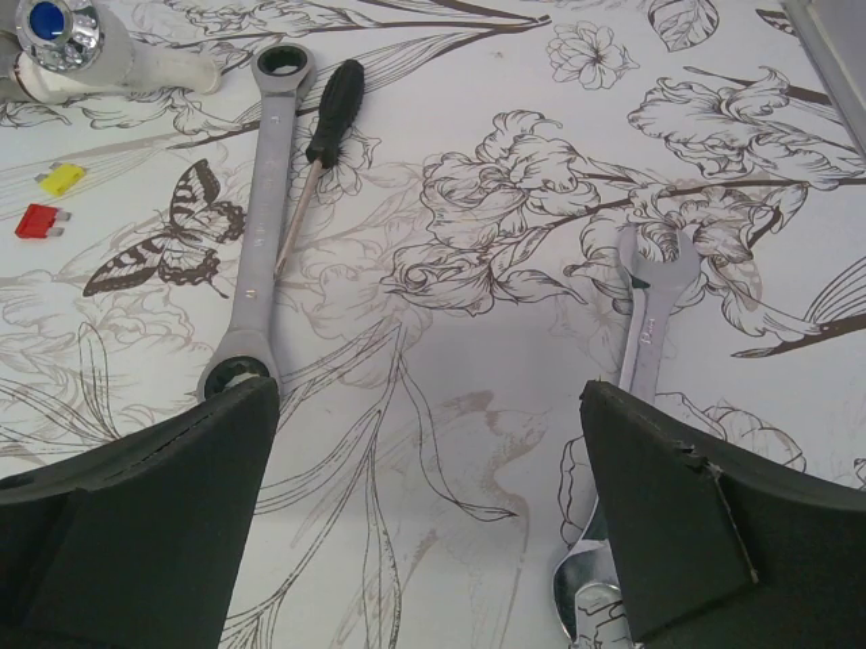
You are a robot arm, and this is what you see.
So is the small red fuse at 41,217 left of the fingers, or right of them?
Hmm, left.
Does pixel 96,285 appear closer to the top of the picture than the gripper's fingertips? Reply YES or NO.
YES.
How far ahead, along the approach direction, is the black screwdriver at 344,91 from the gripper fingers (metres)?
About 0.200 metres.
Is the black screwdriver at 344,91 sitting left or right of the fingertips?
Left, as far as I can tell.
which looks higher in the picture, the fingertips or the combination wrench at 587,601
The fingertips are higher in the picture.
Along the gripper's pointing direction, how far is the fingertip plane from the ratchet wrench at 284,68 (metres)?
0.238 metres more.
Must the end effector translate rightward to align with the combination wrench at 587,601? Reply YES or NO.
YES
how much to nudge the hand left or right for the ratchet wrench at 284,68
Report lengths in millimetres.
85 millimetres left or so.
